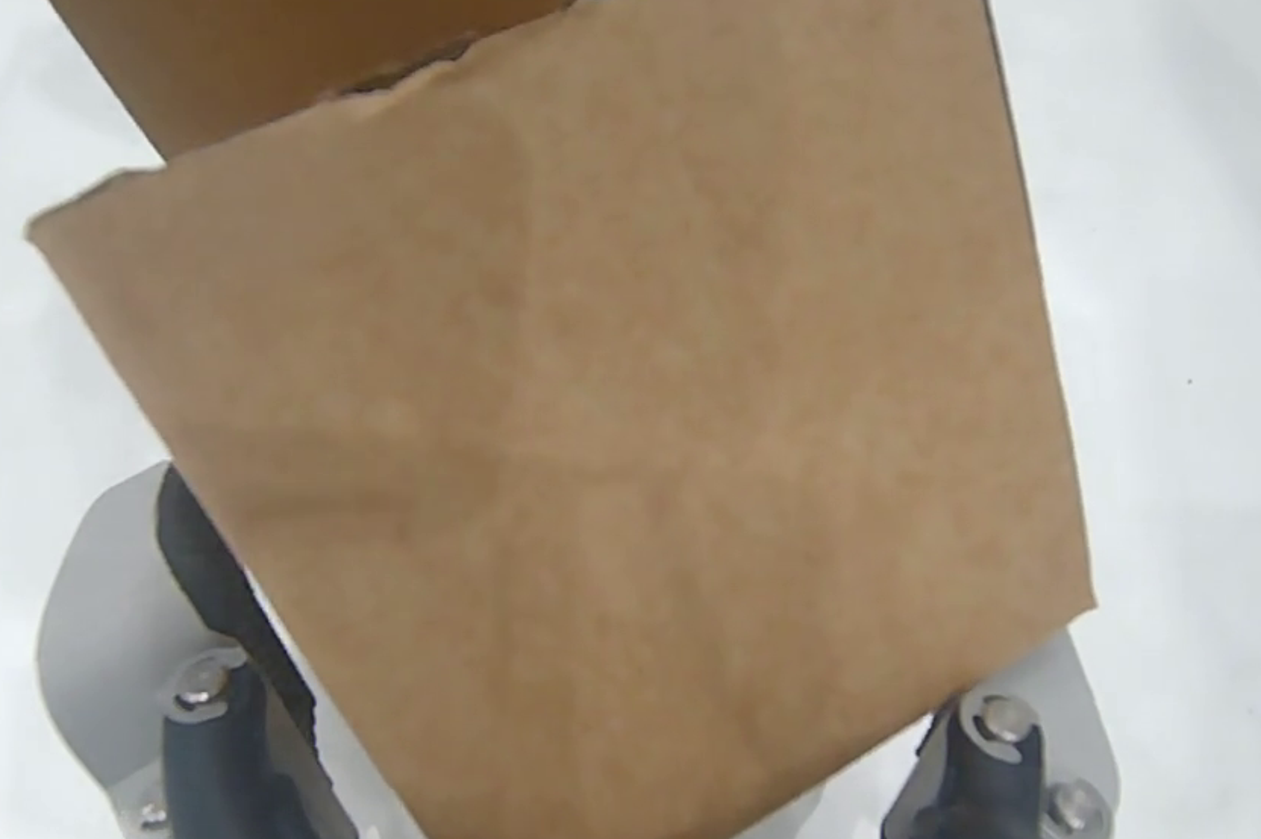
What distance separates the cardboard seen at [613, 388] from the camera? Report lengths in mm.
About 69mm
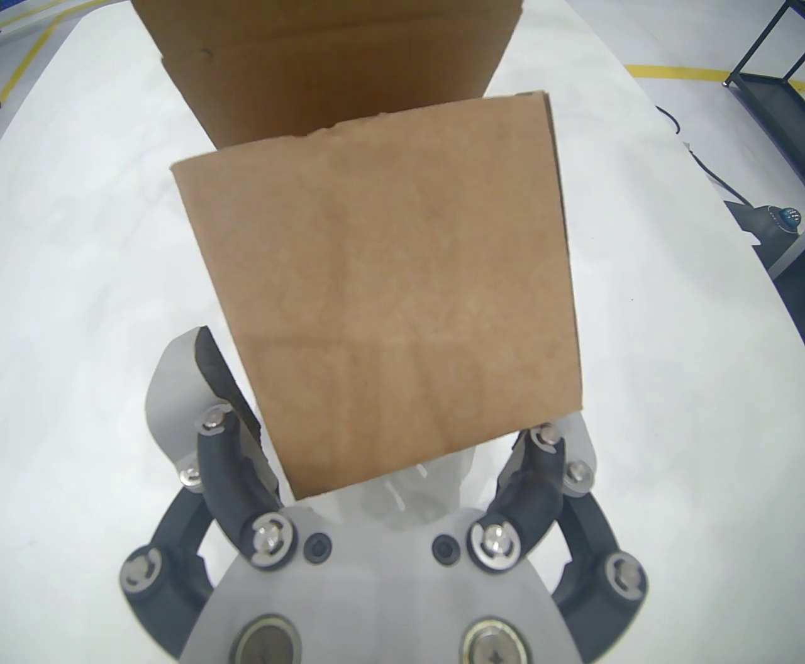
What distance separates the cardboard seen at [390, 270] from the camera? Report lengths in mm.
About 64mm
